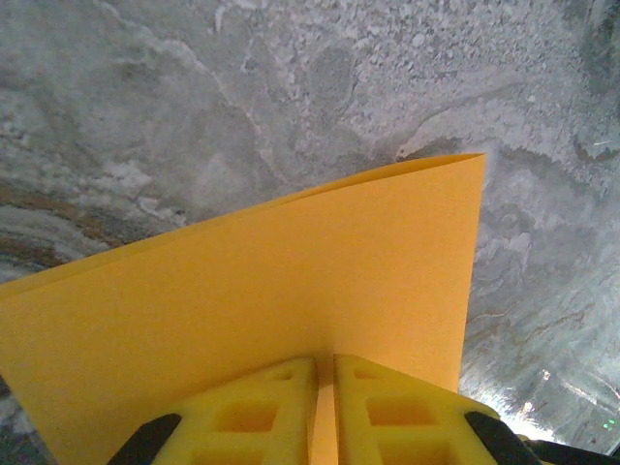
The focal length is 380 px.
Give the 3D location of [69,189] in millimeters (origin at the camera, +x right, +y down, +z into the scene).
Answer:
(-36, -6, 55)

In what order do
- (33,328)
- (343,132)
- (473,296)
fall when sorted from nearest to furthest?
1. (33,328)
2. (343,132)
3. (473,296)

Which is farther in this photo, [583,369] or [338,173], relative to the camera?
[583,369]

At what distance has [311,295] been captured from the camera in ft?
0.269

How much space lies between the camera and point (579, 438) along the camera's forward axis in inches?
9.57

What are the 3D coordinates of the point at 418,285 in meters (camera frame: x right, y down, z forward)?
(0.027, 0.014, 0.099)

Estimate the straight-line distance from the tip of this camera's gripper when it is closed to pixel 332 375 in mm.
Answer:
3

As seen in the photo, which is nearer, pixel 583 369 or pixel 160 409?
pixel 160 409

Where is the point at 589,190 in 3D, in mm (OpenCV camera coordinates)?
(106, -16, 144)

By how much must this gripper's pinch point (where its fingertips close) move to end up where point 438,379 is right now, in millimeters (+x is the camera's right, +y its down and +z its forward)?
(38, 11, 27)

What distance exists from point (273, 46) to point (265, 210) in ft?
0.093

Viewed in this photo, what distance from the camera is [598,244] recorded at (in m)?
0.165

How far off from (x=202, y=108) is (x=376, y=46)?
37 mm

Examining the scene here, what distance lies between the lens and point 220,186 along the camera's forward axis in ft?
0.218

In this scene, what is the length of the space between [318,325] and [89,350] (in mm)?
45

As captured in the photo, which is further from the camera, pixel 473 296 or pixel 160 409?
pixel 473 296

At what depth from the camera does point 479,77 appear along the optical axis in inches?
3.67

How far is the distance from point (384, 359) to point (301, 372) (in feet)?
0.102

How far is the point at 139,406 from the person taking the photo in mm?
69

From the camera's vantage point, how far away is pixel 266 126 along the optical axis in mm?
68

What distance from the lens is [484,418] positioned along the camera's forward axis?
0.061m

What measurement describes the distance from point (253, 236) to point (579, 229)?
0.465 ft

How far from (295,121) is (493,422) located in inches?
2.41

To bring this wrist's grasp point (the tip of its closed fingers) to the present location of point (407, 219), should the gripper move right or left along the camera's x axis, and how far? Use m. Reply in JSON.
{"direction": "right", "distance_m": 0.021}

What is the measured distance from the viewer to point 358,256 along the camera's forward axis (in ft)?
0.280

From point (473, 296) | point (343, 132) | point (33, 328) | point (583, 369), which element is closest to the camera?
point (33, 328)

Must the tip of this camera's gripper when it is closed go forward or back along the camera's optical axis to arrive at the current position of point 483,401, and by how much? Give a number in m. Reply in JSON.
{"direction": "forward", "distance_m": 0.058}
